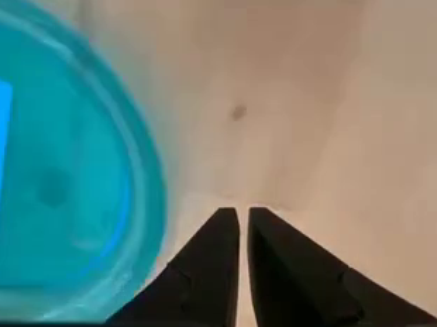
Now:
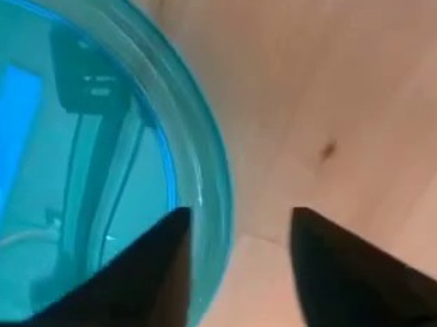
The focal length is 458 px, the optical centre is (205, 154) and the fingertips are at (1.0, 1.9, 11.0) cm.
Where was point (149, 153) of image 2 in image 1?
[94, 131]
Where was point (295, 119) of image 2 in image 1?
[204, 91]
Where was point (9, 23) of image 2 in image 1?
out of view
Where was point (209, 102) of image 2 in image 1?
[131, 92]
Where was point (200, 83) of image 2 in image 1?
[123, 80]
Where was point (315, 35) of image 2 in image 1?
[206, 23]
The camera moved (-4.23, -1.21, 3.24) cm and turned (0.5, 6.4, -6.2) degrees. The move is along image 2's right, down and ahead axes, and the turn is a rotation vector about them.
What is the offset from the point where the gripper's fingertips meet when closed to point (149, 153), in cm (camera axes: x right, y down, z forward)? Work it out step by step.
In image 1: (94, 131)
Lens distortion: small
Corrected for the turn = (94, 131) rotated by (-0.5, -6.4, 6.2) degrees = (41, 119)
Disparity in x = 41 - 149 = -108 px
Pixels from centre = 41 - 205 = -164 px
Depth = (focal length * move right - pixels from centre * move ahead) / disparity = (458 * (-4.23) - (-164) * 3.24) / (-108) = (-1937.34 - (-531.36)) / (-108) = -1405.98 / (-108) = 13.0 cm
Right of the camera = (x - centre x) * depth / focal length = (149 - 205) * 13.0 / 458 = -1.6 cm
Down from the camera = (y - centre y) * depth / focal length = (153 - 154) * 13.0 / 458 = 0.0 cm
Offset = (right, down, depth) - fingertips = (-1.6, 0.0, 13.0) - (1.0, 1.9, 11.0) = (-2.6, -1.9, 2.0) cm
Is that point where the fingertips would close? no
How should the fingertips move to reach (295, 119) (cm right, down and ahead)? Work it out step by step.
In image 1: (204, 91)
Lens distortion: small
Corrected for the turn = (204, 91) rotated by (-0.5, -6.4, 6.2) degrees = (159, 92)
Disparity in x = 159 - 295 = -136 px
Pixels from centre = 159 - 205 = -46 px
Depth = (focal length * move right - pixels from centre * move ahead) / disparity = (458 * (-4.23) - (-46) * 3.24) / (-136) = (-1937.34 - (-149.04)) / (-136) = -1788.3 / (-136) = 13.1 cm
Right of the camera = (x - centre x) * depth / focal length = (295 - 205) * 13.1 / 458 = 2.6 cm
Down from the camera = (y - centre y) * depth / focal length = (119 - 154) * 13.1 / 458 = -1.0 cm
Offset = (right, down, depth) - fingertips = (2.6, -1.0, 13.1) - (1.0, 1.9, 11.0) = (1.6, -2.9, 2.1) cm
Is that point where the fingertips would close? no
